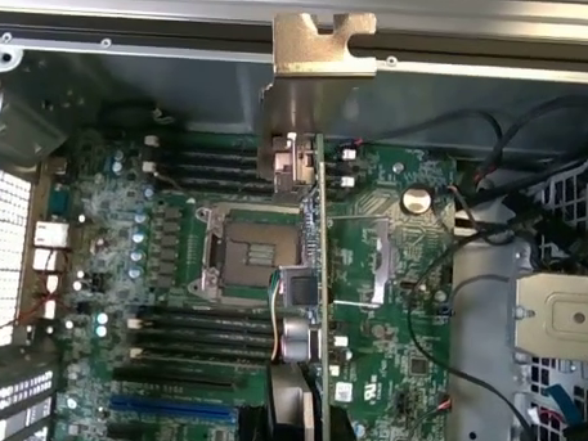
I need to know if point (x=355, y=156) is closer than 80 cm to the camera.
yes

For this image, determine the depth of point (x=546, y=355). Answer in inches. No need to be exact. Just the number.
12

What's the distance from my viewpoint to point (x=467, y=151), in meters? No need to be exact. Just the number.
0.39

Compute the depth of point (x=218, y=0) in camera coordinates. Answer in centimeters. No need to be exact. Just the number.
43

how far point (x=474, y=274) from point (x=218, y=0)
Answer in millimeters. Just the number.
305

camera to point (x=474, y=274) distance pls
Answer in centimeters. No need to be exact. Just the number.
39

